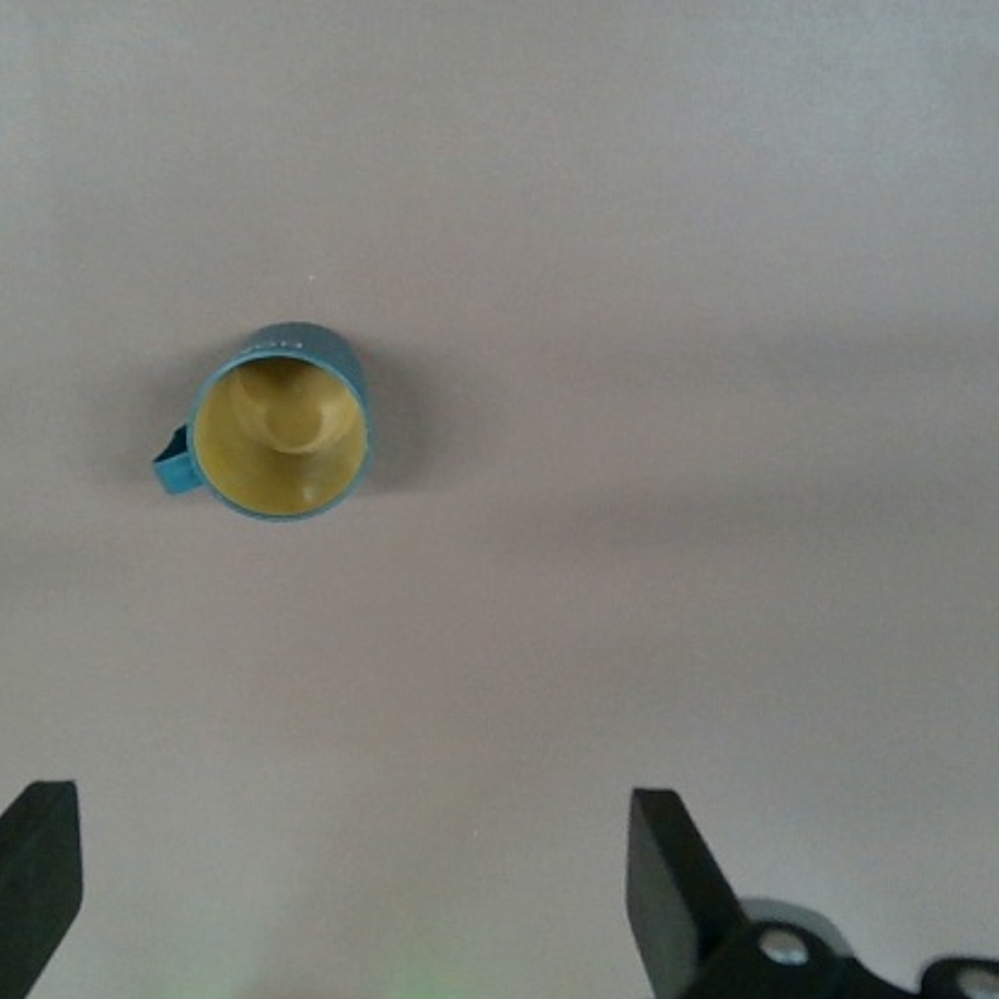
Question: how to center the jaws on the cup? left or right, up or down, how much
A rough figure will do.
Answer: Just 0.07 meters to the left and 0.04 meters up.

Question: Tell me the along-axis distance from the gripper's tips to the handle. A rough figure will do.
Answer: 0.29 meters.

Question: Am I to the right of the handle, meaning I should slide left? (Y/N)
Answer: Y

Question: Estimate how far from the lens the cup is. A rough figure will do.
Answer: I'd estimate 0.52 meters.

